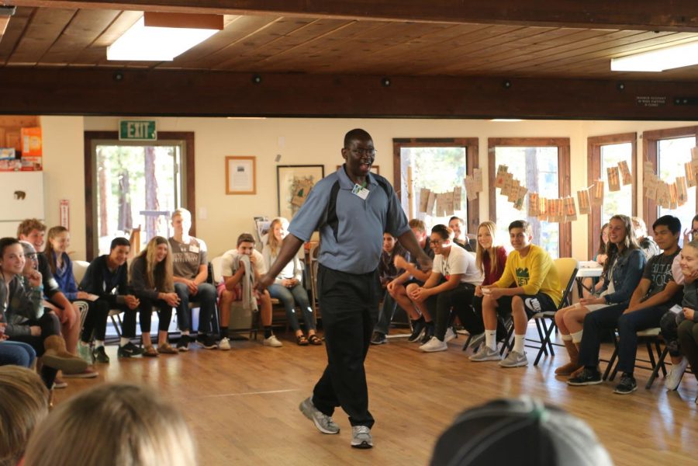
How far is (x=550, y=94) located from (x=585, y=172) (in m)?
4.57

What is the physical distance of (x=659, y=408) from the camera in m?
5.55

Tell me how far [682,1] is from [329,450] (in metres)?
2.71

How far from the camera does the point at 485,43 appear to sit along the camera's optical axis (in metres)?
5.68

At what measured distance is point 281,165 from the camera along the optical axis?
10.7m

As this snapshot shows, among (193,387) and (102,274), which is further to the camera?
(102,274)

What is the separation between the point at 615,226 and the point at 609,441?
2.38m

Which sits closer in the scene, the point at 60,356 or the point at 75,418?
the point at 75,418

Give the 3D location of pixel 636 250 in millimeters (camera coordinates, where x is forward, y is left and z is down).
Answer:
(6633, -2064, 125)

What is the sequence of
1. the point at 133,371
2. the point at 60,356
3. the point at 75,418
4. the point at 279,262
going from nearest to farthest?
the point at 75,418
the point at 279,262
the point at 60,356
the point at 133,371

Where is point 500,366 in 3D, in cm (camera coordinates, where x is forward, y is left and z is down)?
(729, -120, 106)

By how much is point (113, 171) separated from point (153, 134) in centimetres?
62

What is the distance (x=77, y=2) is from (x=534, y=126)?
8741 millimetres

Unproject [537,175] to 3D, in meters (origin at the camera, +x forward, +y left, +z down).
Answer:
(11.67, -2.38, -0.73)

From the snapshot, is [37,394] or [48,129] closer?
[37,394]

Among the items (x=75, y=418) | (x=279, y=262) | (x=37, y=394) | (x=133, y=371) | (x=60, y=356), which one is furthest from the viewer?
(x=133, y=371)

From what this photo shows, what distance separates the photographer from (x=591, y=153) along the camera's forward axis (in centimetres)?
1144

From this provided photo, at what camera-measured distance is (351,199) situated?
461 centimetres

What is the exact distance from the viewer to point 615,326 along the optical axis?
21.3 feet

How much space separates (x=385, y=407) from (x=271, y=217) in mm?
5215

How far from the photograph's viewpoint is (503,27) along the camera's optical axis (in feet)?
16.9

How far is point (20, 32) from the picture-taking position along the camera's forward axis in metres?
5.08

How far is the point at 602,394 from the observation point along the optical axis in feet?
19.8
